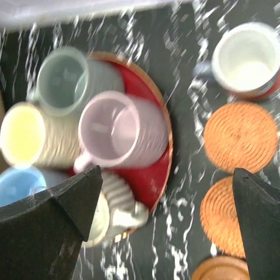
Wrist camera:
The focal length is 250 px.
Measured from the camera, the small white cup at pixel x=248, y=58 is 25.0 cm away.
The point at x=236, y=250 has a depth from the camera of 31.9 cm.
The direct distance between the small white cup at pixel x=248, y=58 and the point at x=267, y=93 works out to 7.5 cm.
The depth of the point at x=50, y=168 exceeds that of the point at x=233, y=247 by 10.0 cm.
